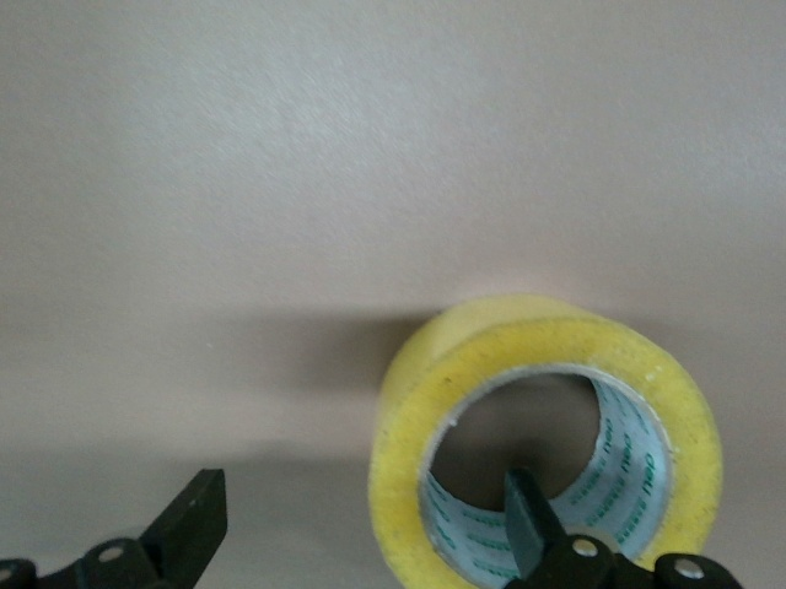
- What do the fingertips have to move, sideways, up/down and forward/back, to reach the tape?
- For the tool tip to get to the tape, move it 3.6 inches right, 0.0 inches down and 0.4 inches back.
